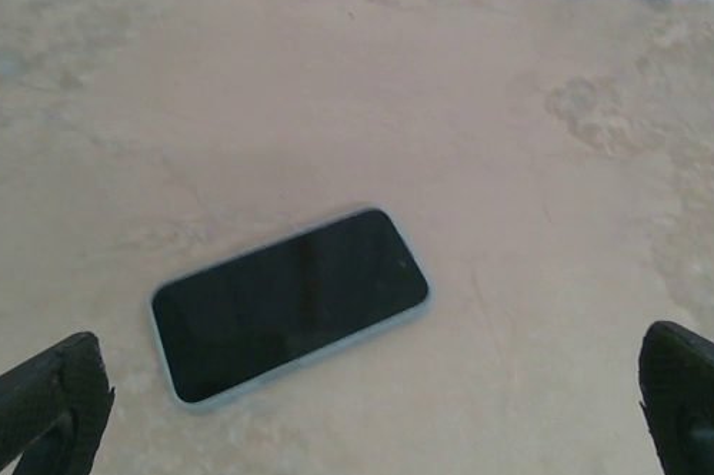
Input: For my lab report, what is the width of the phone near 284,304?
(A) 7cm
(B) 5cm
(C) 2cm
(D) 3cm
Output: A
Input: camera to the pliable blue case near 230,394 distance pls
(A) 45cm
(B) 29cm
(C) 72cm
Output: B
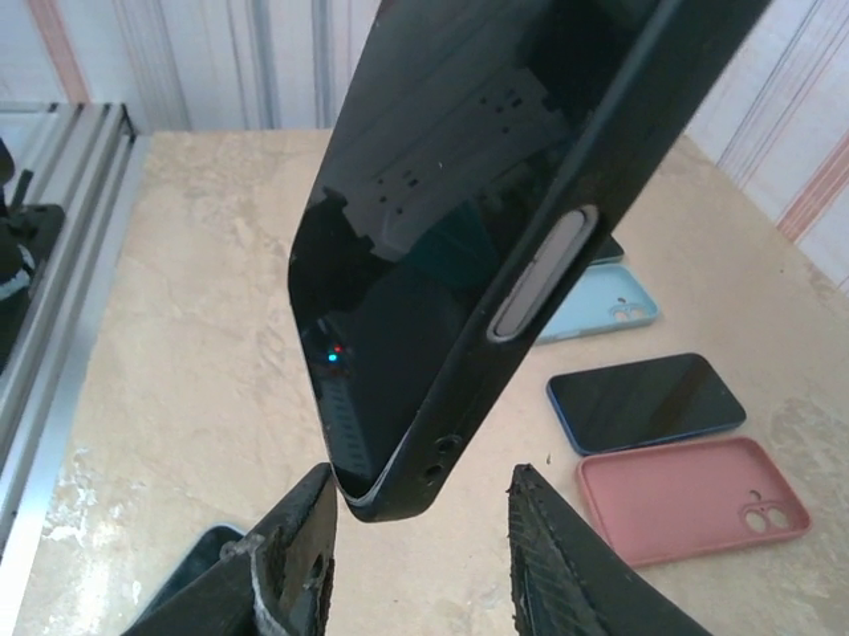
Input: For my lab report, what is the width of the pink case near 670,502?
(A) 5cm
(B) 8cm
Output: B
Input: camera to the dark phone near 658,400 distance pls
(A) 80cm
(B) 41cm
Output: B
